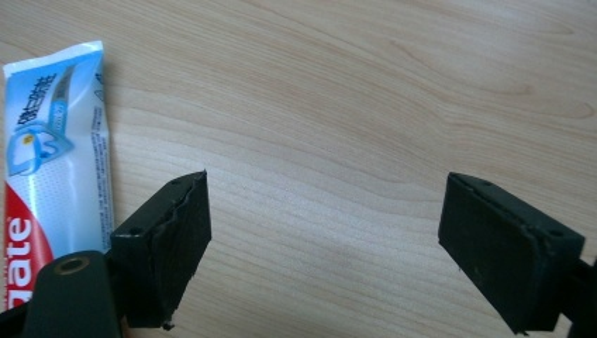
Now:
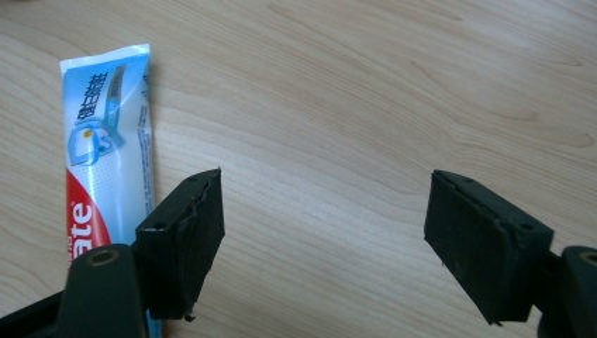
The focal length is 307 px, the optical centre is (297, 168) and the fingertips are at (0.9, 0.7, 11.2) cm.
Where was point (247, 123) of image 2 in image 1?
[214, 118]
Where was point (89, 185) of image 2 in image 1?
[29, 196]
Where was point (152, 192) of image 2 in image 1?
[110, 200]
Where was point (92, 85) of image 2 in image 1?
[37, 87]
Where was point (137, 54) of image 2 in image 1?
[89, 52]
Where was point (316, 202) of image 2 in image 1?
[295, 199]
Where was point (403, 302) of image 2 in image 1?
[400, 303]
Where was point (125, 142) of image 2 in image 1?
[75, 147]
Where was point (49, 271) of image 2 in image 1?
out of view
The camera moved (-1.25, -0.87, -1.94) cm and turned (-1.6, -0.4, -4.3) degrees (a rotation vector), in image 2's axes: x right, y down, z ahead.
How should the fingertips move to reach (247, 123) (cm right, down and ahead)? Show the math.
Same point in image 1: (214, 118)
Lens distortion: small
With the camera's turn undone = (214, 118) rotated by (1.6, 0.4, 4.3) degrees = (220, 103)
Shift in x = 220 - 247 = -27 px
Pixels from centre = 220 - 297 = -77 px
Depth = (focal length × move right - pixels from centre × move ahead) / shift = (307 × (-1.25) - (-77) × (-1.94)) / (-27) = (-383.75 - 149.38) / (-27) = -533.13 / (-27) = 19.7 cm
Right of the camera = (x - centre x) × depth / focal length = (247 - 297) × 19.7 / 307 = -3.2 cm
Down from the camera = (y - centre y) × depth / focal length = (123 - 168) × 19.7 / 307 = -2.9 cm
Offset = (right, down, depth) - fingertips = (-3.2, -2.9, 19.7) - (0.9, 0.7, 11.2) = (-4.1, -3.6, 8.5) cm
Is that point where the fingertips would close? no
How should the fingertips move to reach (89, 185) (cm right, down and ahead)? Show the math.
Same point in image 1: (29, 196)
Lens distortion: small
With the camera's turn undone = (29, 196) rotated by (1.6, 0.4, 4.3) degrees = (32, 167)
Shift in x = 32 - 89 = -57 px
Pixels from centre = 32 - 297 = -265 px
Depth = (focal length × move right - pixels from centre × move ahead) / shift = (307 × (-1.25) - (-265) × (-1.94)) / (-57) = (-383.75 - 514.1) / (-57) = -897.85 / (-57) = 15.8 cm
Right of the camera = (x - centre x) × depth / focal length = (89 - 297) × 15.8 / 307 = -10.7 cm
Down from the camera = (y - centre y) × depth / focal length = (185 - 168) × 15.8 / 307 = 0.9 cm
Offset = (right, down, depth) - fingertips = (-10.7, 0.9, 15.8) - (0.9, 0.7, 11.2) = (-11.6, 0.2, 4.6) cm
Is that point where the fingertips would close? no
